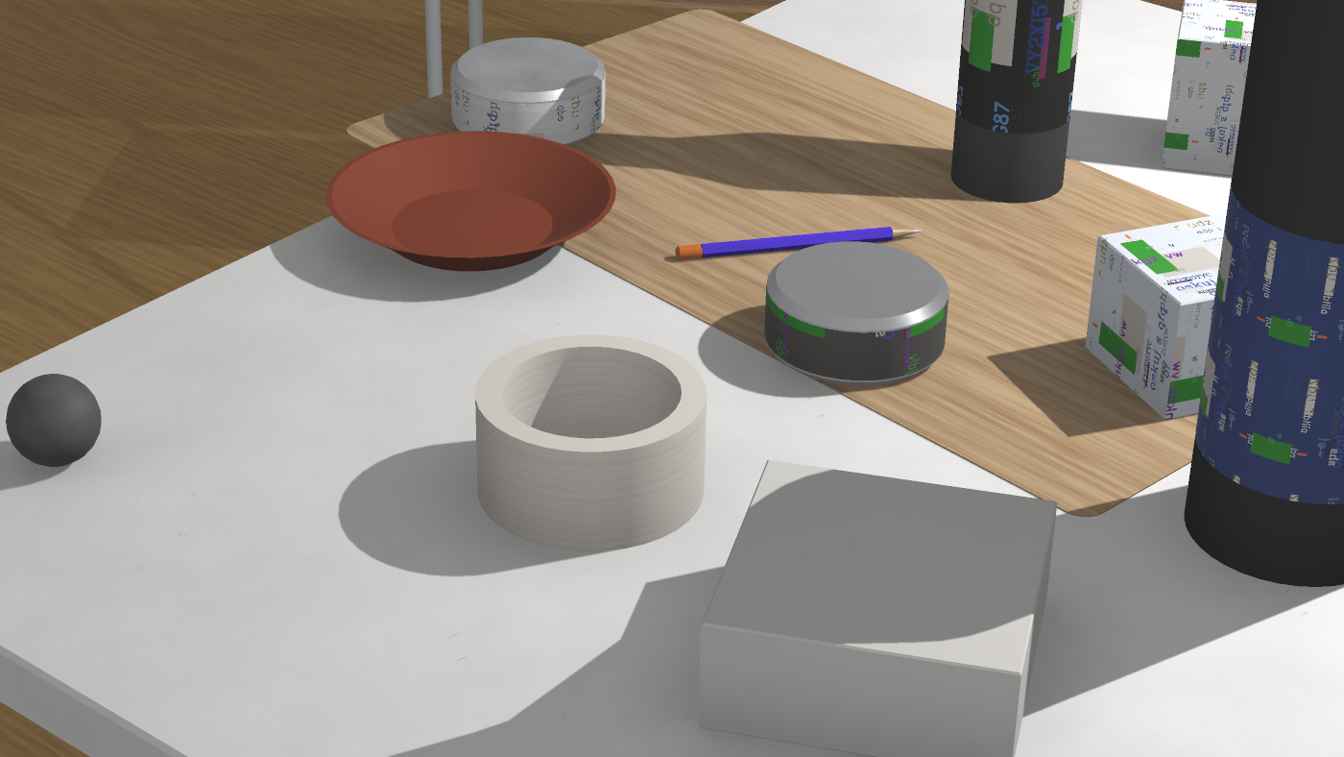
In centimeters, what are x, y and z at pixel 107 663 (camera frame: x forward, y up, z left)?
(96.1, -10.9, 21.6)

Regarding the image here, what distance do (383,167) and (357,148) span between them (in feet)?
7.412

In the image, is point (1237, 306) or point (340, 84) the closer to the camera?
point (1237, 306)

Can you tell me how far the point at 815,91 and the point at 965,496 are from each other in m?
0.504

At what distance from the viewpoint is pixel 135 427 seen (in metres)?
1.111

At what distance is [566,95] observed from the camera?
4.436 feet

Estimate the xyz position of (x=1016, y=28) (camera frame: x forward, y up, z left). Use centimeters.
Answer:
(127.2, 17.7, -17.4)

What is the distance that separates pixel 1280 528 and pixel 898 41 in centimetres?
57.7

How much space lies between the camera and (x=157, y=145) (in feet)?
11.587

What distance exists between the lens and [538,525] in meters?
1.032

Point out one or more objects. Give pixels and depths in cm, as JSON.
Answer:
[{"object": "pencil", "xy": [788, 242], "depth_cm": 126.5}, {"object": "plate", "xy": [470, 198], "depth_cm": 130.5}]

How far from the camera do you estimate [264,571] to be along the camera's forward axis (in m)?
1.016

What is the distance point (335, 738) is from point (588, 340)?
9.38 inches

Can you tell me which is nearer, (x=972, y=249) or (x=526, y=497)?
(x=526, y=497)

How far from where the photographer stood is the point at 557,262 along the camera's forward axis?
4.115 ft

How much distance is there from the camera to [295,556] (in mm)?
1026

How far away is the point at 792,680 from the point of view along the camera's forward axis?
35.86 inches

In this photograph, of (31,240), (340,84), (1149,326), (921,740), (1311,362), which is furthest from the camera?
(340,84)
